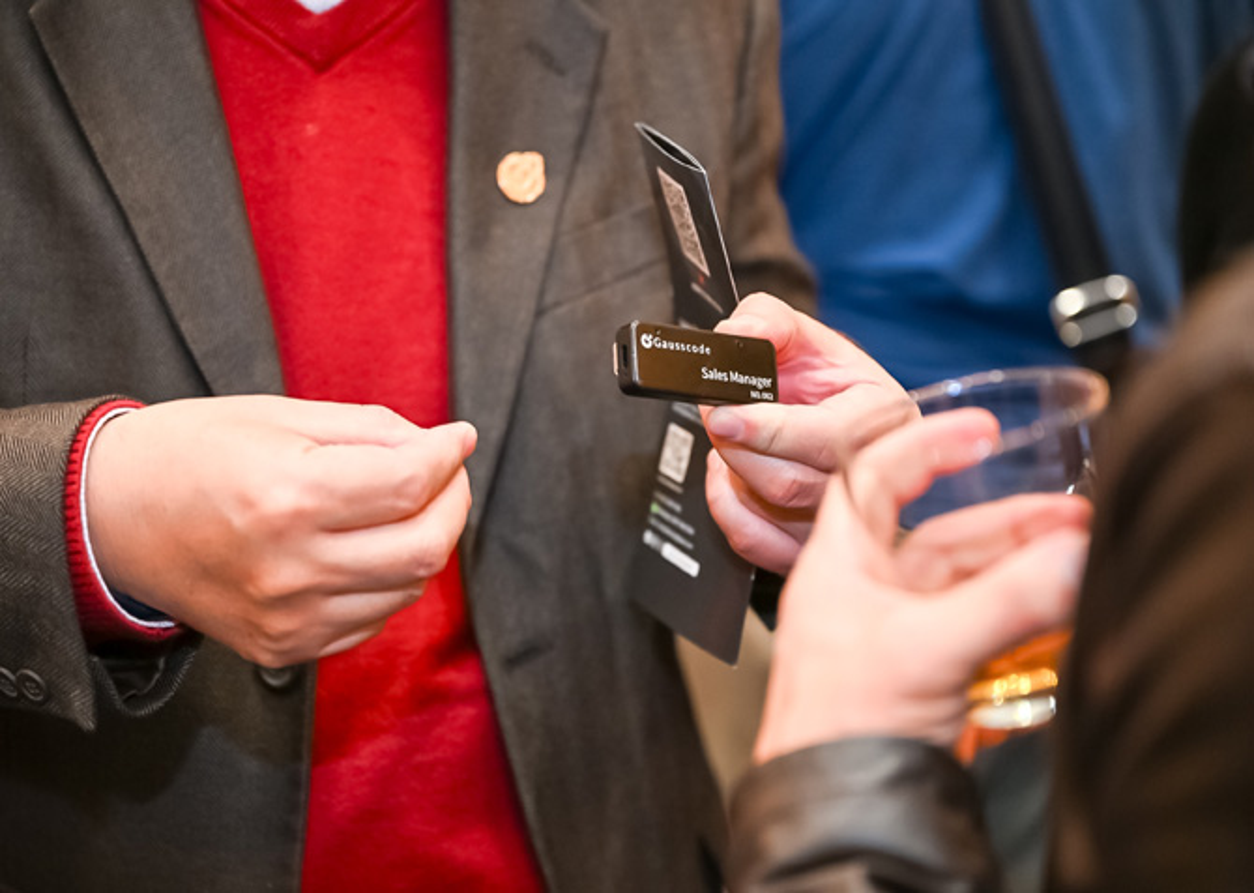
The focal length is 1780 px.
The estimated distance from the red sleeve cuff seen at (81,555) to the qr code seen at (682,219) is 22.6 cm.
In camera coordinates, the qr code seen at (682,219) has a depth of 60.1 cm.
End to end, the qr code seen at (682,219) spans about 3.9 cm.
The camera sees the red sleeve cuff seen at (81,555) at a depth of 57.6 cm.
